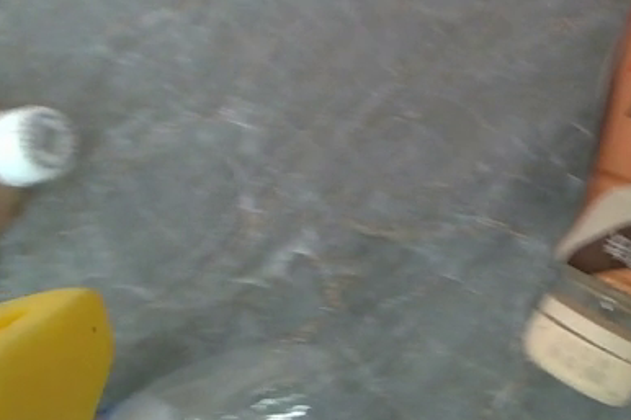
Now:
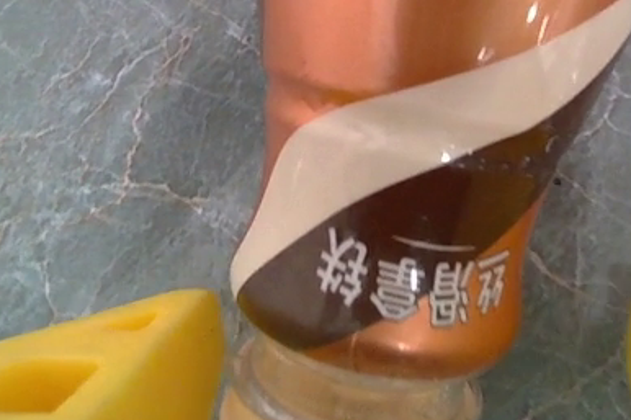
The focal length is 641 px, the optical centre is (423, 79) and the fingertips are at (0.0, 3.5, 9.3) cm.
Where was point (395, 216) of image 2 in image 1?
out of view
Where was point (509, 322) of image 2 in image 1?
out of view
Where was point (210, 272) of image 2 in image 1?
[521, 270]
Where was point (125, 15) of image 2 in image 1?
[501, 140]
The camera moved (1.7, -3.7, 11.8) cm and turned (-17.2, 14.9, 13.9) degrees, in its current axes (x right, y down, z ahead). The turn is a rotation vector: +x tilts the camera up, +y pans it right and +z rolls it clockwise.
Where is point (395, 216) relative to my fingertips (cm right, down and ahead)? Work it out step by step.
Same point in image 1: out of view, so can't triangulate
Depth ≈ 6.6 cm
Right of the camera = (x - centre x) * depth / focal length = (395 - 423) * 6.6 / 641 = -0.3 cm
Down from the camera = (y - centre y) * depth / focal length = (216 - 79) * 6.6 / 641 = 1.4 cm
From the fingertips = (right, down, depth) - fingertips = (-0.3, 1.4, 6.6) - (0.0, 3.5, 9.3) = (-0.3, -2.1, -2.7) cm
Between the fingers? no
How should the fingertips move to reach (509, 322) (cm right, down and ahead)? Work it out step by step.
Same point in image 1: out of view, so can't triangulate
Depth ≈ 7.4 cm
Right of the camera = (x - centre x) * depth / focal length = (509 - 423) * 7.4 / 641 = 1.0 cm
Down from the camera = (y - centre y) * depth / focal length = (322 - 79) * 7.4 / 641 = 2.8 cm
From the fingertips = (right, down, depth) - fingertips = (1.0, 2.8, 7.4) - (0.0, 3.5, 9.3) = (1.0, -0.7, -1.9) cm
Between the fingers? maybe
